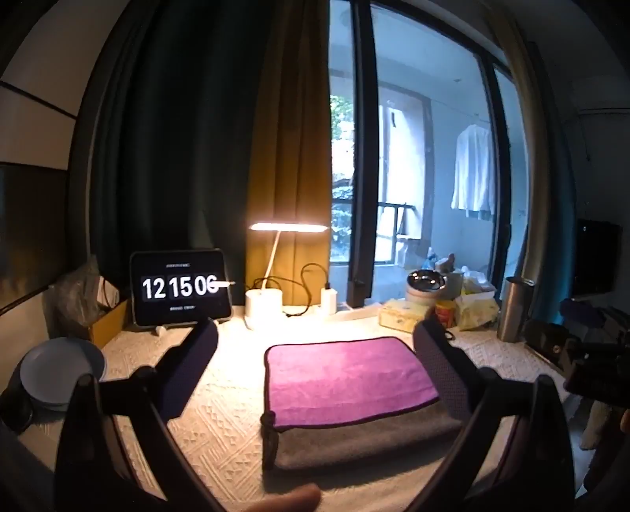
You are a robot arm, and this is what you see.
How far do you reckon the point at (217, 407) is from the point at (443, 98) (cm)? 242.2cm
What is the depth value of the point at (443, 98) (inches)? 61.7in
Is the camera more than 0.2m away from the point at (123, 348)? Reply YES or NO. YES
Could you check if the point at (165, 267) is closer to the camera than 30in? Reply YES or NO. YES
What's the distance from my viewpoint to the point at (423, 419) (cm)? 25.0cm
